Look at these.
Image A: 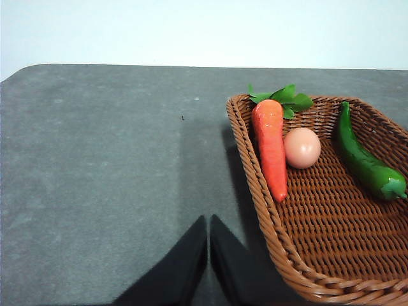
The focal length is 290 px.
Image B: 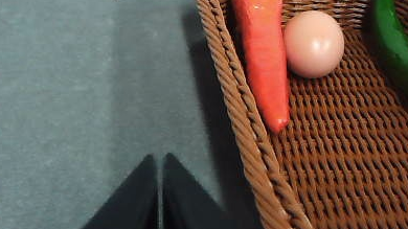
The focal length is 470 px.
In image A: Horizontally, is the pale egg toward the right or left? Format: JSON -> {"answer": "right"}
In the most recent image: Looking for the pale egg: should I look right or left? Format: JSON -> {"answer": "right"}
